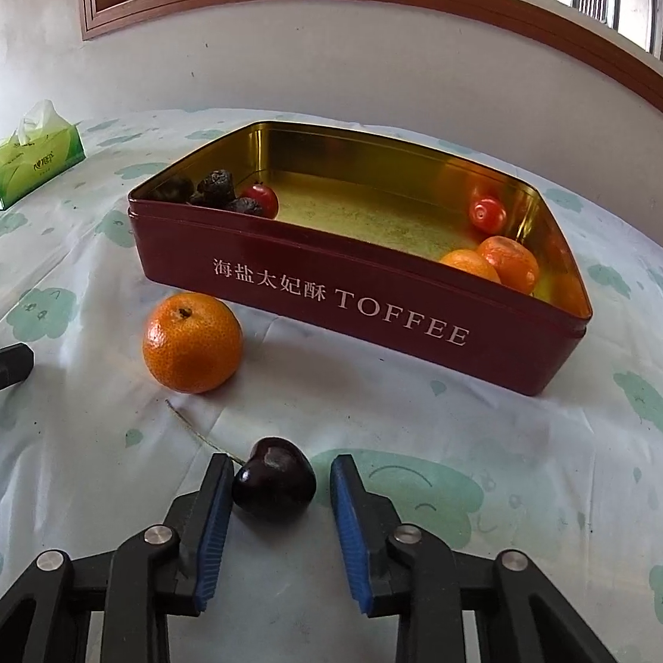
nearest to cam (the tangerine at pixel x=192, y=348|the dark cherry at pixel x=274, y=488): the dark cherry
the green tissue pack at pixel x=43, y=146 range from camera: 30.5 cm
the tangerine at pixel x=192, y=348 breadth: 3.9 cm
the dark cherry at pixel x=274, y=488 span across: 2.4 cm
